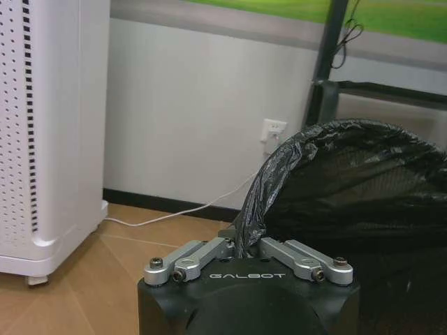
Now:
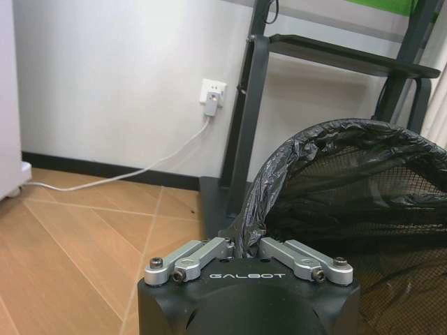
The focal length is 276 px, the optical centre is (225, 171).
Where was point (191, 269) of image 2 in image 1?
moved
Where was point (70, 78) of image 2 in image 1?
[142, 121]
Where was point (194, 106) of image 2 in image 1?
[255, 145]
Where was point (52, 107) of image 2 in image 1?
[125, 147]
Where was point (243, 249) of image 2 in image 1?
moved
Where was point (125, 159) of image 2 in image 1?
[187, 195]
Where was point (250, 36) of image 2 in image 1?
[316, 80]
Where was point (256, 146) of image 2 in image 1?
hidden
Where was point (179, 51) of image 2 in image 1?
[243, 94]
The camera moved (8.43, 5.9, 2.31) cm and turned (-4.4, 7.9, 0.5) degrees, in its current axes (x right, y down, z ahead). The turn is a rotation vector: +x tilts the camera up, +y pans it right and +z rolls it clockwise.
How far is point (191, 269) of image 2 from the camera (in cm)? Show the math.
Match in image 1: it moved, so can't triangulate
Depth by eye ≈ 12.8 cm
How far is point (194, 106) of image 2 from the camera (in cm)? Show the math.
Match in image 1: (255, 145)
Lens distortion: small
Without the rotation = (255, 145) rotated by (4.4, -7.9, -0.5) degrees = (217, 123)
Disparity in x = 217 − 194 = 23 px
Pixels from centre = 217 − 225 = -8 px
Depth = (focal length × move right − pixels from centre × move ahead) / disparity = (276 × 8.43 − (-8) × 2.31) / 23 = (2326.68 − (-18.48)) / 23 = 2345.16 / 23 = 102.0 cm
